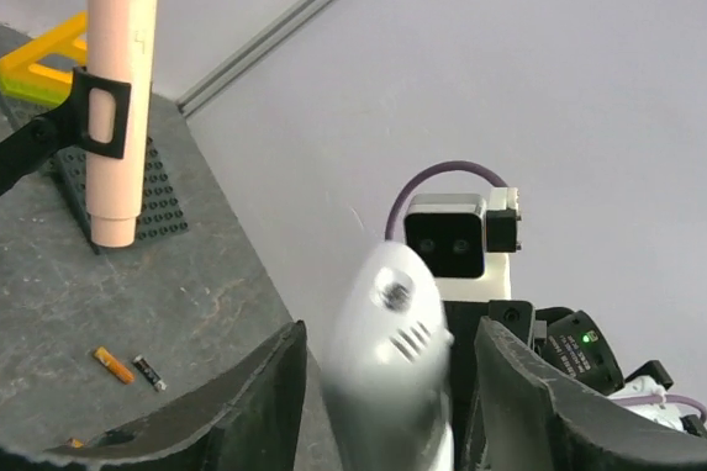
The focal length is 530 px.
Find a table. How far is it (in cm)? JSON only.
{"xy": [53, 291], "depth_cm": 48.6}
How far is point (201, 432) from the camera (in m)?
0.075
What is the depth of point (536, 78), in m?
0.845
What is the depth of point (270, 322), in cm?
80.3
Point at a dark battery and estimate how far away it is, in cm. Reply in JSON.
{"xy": [149, 372], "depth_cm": 52.6}
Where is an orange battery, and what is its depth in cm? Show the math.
Pixel: (114, 365)
Edges: (95, 349), (132, 382)
Apparent size = sqrt((132 - 95)**2 + (382 - 349)**2) = 50 px
Physical size ~ 4.5 cm
Depth = focal length * physical size / apparent size = 530 * 4.5 / 50 = 47.7 cm
